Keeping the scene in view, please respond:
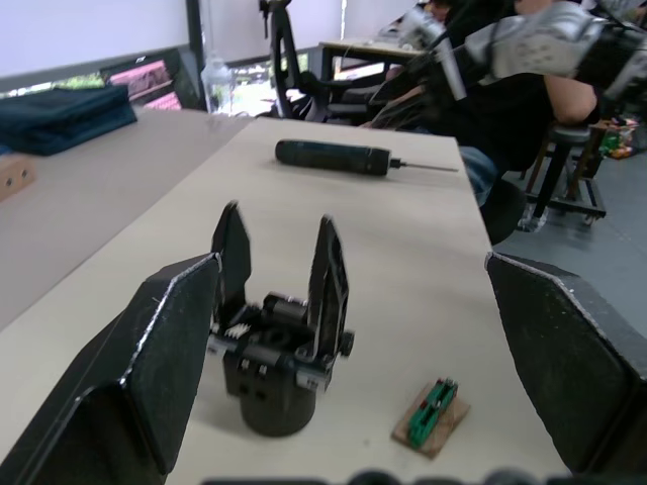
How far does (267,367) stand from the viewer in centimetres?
19.9

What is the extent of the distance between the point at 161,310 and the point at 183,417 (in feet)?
0.074

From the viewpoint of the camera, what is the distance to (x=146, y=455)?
65 mm

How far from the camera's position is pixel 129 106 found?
0.703m

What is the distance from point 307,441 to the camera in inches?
9.10

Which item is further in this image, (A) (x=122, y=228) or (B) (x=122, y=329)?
(A) (x=122, y=228)

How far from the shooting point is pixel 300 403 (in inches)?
8.75

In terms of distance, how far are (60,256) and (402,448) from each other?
33.7 centimetres

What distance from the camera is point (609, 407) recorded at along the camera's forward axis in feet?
0.203

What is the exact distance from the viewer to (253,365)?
20.1cm

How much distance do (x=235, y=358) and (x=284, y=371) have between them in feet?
0.091

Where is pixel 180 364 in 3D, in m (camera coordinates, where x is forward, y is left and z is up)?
(0.074, 0.027, -0.024)

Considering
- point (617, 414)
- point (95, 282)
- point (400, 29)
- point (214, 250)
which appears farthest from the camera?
point (400, 29)

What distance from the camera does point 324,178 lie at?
1.797ft

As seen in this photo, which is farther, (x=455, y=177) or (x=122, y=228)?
(x=455, y=177)

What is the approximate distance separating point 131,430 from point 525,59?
44.4 cm

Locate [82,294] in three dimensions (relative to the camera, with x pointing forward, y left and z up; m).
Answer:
(0.325, 0.197, -0.047)

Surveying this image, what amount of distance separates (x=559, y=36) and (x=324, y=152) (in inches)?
11.87

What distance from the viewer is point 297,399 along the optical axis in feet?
0.710

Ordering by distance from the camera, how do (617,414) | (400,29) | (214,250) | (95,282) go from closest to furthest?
(617,414)
(214,250)
(95,282)
(400,29)

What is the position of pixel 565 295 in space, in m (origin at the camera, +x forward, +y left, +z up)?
(0.072, -0.045, -0.011)
